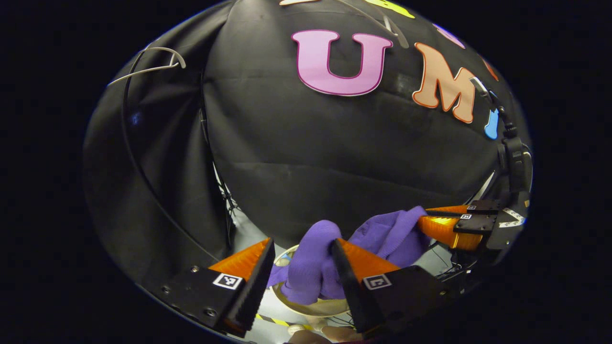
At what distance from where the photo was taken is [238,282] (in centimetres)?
5.6

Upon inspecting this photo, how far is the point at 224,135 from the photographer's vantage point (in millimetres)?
500

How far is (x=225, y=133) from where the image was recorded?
493 mm

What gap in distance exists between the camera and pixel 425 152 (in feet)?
1.304

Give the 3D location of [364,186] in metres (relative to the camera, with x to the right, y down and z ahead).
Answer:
(0.210, 0.046, 0.519)

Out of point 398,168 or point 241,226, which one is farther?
point 241,226

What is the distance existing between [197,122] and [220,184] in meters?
0.379

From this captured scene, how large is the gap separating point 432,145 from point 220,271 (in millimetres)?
602

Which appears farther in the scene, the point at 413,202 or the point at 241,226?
the point at 241,226

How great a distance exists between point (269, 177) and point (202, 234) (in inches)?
19.02

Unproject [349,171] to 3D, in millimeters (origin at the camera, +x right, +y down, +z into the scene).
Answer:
(145, -13, 498)

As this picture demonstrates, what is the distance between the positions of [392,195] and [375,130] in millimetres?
297

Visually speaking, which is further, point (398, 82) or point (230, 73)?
point (230, 73)

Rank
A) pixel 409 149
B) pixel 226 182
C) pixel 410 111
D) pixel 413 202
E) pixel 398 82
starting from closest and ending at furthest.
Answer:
1. pixel 398 82
2. pixel 410 111
3. pixel 409 149
4. pixel 413 202
5. pixel 226 182

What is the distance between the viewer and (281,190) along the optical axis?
1.951 feet

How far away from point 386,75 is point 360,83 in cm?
8.7

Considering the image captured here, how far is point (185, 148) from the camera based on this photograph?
0.429 m

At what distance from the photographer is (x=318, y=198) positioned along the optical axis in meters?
0.588

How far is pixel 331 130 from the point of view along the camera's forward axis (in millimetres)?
435

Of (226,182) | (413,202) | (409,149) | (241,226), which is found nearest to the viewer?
(409,149)

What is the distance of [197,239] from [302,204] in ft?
1.817

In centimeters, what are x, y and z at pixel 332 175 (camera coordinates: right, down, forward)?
(8.9, 0.2, 51.8)

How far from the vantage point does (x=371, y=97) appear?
34.7cm
